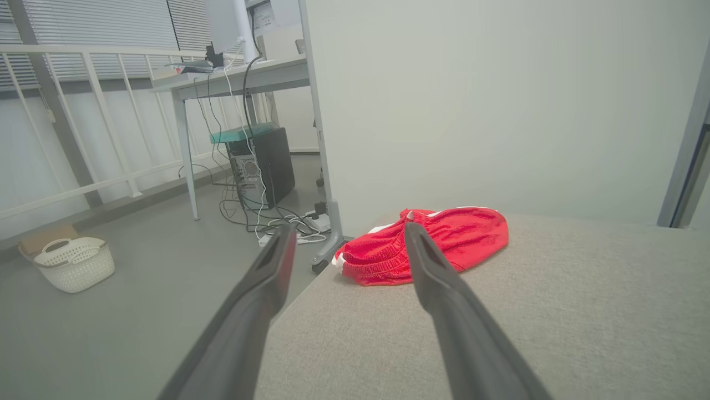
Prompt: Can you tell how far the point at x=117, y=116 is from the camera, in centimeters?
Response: 194.3 cm.

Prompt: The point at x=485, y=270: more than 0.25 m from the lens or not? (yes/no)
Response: Yes.

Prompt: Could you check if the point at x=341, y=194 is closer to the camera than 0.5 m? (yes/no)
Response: No.

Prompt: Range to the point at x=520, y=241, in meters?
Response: 0.411 m.

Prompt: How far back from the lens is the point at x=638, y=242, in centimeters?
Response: 37.5 cm.

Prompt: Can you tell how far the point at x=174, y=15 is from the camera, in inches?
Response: 87.9 in.

